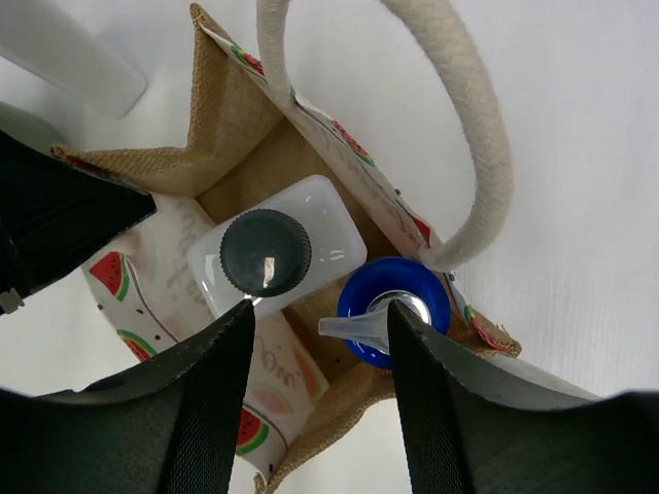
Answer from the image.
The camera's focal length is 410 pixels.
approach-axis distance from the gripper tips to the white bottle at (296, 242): 23 mm
